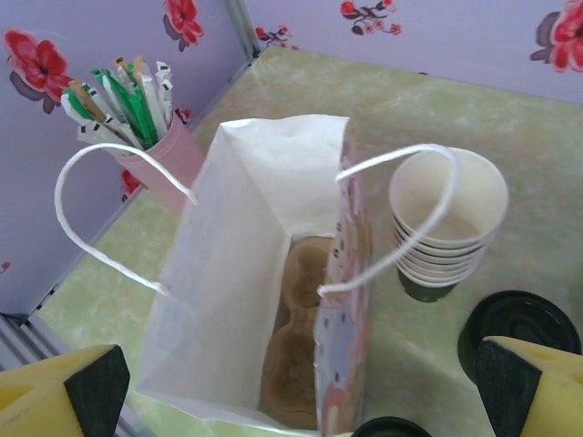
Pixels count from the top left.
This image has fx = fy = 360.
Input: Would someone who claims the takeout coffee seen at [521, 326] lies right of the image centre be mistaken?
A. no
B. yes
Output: A
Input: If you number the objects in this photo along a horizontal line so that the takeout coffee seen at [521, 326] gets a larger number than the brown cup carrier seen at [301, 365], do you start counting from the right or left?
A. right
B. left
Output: B
